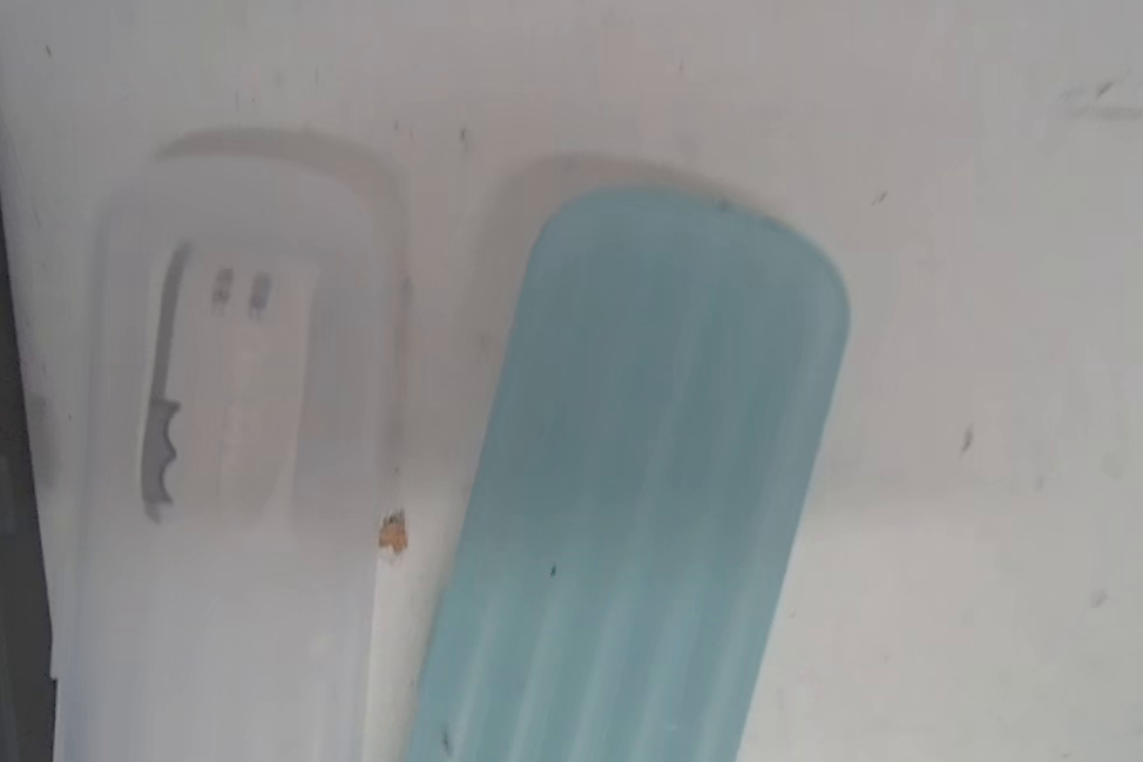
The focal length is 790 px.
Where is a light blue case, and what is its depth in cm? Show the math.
Pixel: (678, 334)
Edge pixels: (431, 637), (745, 718)
Apparent size = √((745 - 431)² + (718 - 637)²) = 324 px
True size ≈ 8.2 cm
Distance = focal length × true size / apparent size = 790 × 8.2 / 324 = 20.0 cm
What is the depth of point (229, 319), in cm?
21.2
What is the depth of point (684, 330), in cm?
20.1
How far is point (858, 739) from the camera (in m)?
0.20
